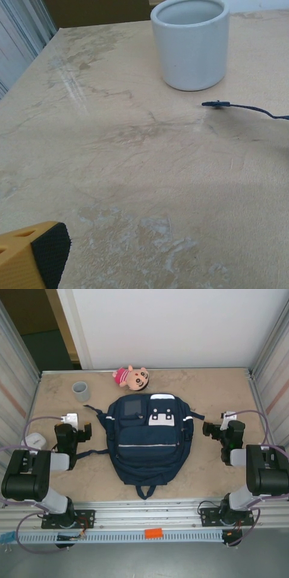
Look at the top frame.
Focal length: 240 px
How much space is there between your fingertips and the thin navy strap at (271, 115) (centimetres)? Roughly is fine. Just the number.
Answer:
16
